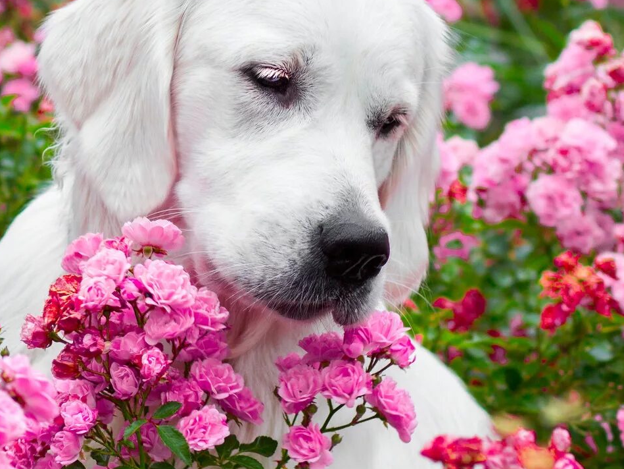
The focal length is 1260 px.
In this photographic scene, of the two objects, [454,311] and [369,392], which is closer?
[369,392]

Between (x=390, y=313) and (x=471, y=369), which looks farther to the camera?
(x=471, y=369)

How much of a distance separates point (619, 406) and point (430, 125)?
85cm

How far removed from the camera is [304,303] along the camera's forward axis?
8.19ft

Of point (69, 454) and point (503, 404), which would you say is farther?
point (503, 404)

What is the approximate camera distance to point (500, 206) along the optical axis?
3364 millimetres

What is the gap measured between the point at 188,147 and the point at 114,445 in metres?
0.69

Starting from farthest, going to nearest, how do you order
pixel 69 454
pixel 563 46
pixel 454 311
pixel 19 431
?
1. pixel 563 46
2. pixel 454 311
3. pixel 69 454
4. pixel 19 431

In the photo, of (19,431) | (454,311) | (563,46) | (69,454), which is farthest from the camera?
(563,46)

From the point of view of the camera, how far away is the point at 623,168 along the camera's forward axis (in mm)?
3389

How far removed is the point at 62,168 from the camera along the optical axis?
280 centimetres

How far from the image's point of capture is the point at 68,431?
215cm

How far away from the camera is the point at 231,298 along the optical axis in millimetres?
2593

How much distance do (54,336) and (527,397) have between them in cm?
156

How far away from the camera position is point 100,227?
269cm

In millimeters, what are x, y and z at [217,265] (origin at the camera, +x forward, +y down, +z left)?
(2520, 63, 190)

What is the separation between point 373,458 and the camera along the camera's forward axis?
9.21 ft

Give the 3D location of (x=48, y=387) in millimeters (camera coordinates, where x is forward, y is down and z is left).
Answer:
(2007, 246, 424)

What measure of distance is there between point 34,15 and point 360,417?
2390 millimetres

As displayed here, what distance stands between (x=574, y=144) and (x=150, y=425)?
1.45 meters

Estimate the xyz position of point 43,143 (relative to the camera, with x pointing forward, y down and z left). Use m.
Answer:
(3.60, -0.26, 0.78)

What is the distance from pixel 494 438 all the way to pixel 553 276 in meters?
0.40

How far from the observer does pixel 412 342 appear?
2.34m
